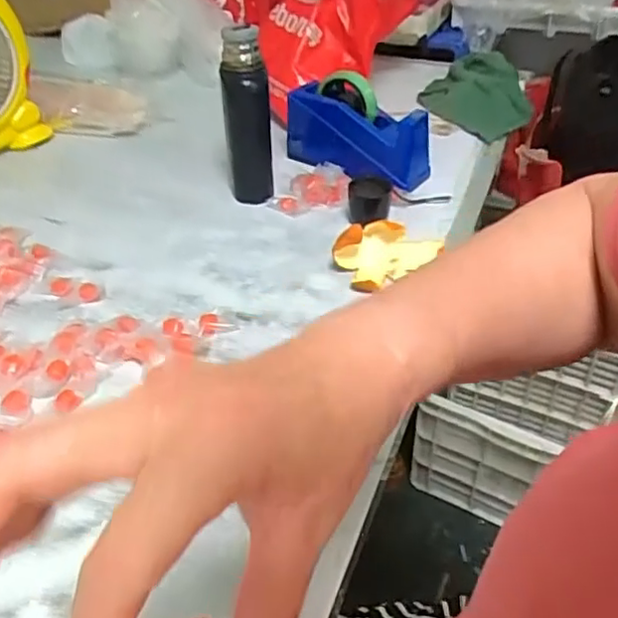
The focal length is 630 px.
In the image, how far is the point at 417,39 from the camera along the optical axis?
118.9 centimetres

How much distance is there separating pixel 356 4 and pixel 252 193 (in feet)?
1.212

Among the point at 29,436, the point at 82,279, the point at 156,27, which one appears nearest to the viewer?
the point at 29,436

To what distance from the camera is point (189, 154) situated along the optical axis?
94.6 cm

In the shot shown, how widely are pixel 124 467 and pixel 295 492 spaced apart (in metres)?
0.052

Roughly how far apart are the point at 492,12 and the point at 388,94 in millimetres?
287

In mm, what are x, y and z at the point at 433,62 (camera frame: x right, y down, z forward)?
(243, -481, 1218)

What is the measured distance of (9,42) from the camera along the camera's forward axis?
909 mm

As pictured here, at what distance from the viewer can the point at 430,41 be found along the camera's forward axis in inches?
47.42

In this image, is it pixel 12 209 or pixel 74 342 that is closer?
pixel 74 342

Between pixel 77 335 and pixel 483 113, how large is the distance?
0.724m

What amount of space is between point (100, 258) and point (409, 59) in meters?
0.787

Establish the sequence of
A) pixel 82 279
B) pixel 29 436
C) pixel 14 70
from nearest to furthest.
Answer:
pixel 29 436 < pixel 82 279 < pixel 14 70

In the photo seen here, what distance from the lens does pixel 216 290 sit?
68.5 centimetres

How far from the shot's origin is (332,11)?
0.953m

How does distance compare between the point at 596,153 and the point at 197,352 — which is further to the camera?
the point at 596,153

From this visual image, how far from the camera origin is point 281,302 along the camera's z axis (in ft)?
2.162

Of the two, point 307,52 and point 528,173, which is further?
point 307,52

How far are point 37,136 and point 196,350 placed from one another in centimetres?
59.5

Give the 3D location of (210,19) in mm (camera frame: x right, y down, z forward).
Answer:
(-196, -574, 1240)

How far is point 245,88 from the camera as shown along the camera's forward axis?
0.734 m

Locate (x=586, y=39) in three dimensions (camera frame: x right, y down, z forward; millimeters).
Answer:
(566, -549, 1274)

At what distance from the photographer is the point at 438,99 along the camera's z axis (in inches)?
40.21
